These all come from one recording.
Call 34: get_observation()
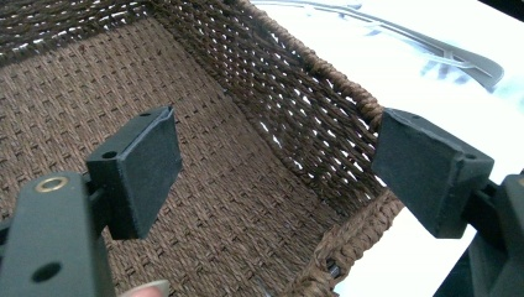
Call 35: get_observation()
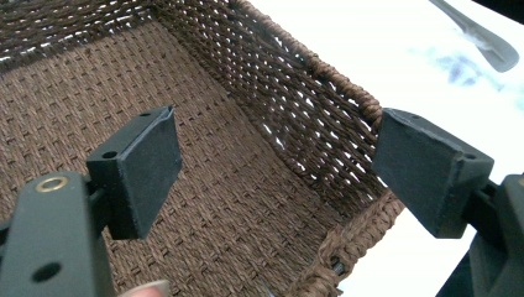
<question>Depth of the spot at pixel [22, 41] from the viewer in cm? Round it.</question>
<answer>30 centimetres</answer>
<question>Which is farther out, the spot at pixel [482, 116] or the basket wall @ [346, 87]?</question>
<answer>The spot at pixel [482, 116]</answer>
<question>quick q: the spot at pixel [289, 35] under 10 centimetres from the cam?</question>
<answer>Nope</answer>
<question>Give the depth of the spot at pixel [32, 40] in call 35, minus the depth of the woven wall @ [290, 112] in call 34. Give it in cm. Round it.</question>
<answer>8 centimetres</answer>
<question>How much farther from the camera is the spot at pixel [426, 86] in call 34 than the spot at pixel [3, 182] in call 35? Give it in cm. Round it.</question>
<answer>13 centimetres</answer>
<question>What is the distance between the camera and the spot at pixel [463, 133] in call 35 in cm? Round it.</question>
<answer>32 centimetres</answer>
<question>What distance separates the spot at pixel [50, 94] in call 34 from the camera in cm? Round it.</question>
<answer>28 centimetres</answer>
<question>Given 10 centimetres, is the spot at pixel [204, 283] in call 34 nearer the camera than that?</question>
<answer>Nope</answer>
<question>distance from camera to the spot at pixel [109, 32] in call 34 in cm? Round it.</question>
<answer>34 centimetres</answer>
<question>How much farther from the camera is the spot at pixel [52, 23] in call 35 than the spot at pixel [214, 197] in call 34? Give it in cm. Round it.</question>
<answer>7 centimetres</answer>
